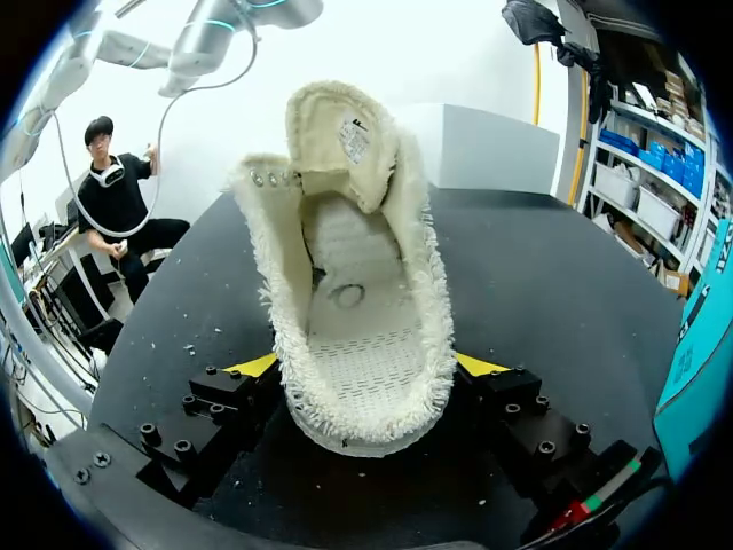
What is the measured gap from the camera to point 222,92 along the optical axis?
0.939 metres

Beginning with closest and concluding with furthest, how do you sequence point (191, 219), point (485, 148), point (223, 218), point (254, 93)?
point (223, 218) < point (485, 148) < point (254, 93) < point (191, 219)

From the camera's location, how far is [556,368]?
105mm

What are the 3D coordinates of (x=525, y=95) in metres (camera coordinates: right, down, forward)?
(1.230, -1.380, 1.200)

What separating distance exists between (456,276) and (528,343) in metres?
0.078

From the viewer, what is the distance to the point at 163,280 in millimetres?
182

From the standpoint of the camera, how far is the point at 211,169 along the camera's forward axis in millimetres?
1228

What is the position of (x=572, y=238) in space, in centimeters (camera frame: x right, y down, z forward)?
(27.7, -4.6, 23.9)

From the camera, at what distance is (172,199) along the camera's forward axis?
125.5cm

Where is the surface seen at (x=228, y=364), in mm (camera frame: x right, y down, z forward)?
(-80, 53, 116)

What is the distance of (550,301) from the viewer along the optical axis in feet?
0.499

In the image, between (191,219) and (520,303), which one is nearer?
(520,303)

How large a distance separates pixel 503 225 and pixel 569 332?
171 mm

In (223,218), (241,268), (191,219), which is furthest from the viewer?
(191,219)

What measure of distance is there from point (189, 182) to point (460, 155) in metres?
1.679

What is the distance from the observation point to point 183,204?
1307mm

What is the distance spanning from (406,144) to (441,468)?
0.148m

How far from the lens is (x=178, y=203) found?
4.215 feet

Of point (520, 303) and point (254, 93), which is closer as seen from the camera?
point (520, 303)

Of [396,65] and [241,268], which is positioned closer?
[241,268]

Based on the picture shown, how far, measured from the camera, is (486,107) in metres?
1.269

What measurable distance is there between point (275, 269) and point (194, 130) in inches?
65.52

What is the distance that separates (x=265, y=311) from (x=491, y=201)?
0.346 meters
